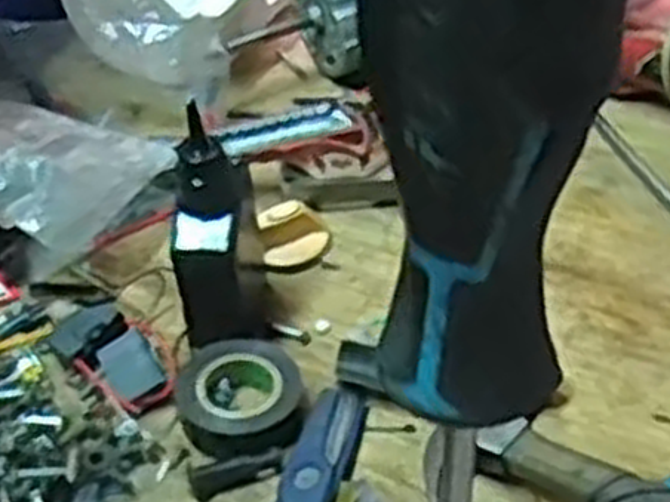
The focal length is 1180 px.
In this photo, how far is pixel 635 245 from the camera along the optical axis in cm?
66.1

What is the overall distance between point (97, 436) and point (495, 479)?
198 mm

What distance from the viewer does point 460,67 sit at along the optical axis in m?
0.147

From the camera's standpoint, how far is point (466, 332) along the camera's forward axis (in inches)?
7.09

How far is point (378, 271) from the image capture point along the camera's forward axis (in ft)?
2.174

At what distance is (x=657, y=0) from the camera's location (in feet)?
2.365

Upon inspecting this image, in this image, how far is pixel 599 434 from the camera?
0.572 meters

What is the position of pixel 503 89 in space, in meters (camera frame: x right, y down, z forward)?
(0.021, -0.020, 0.148)

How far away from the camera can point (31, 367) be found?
0.622m

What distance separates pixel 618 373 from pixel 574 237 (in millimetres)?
99

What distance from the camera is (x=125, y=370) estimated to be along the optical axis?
1.976ft

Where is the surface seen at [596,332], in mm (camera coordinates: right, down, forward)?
(139, 43, 615)

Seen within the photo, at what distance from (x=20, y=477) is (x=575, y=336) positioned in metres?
0.286

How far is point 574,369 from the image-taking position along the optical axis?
0.603 meters

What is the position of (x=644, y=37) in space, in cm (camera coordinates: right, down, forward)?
(18.9, -13.0, 71.8)
